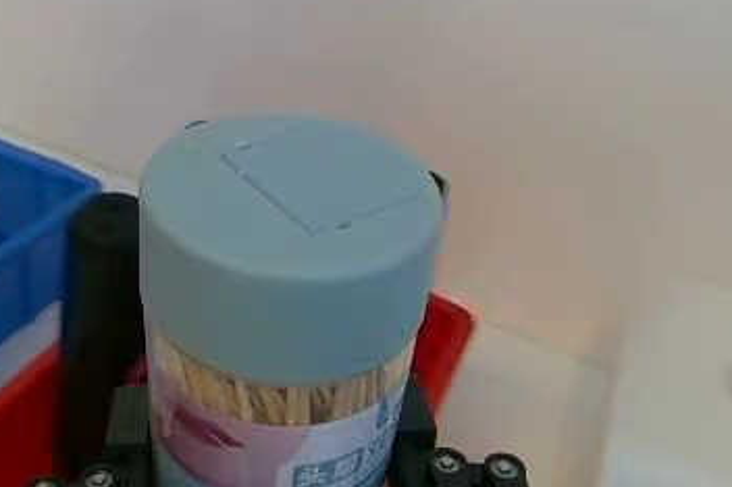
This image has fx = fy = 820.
[request] The pale blue-grey lid at column 290, row 227: how wide?
A: 0.156 m
B: 0.023 m
C: 0.043 m
D: 0.082 m
[reply] C: 0.043 m
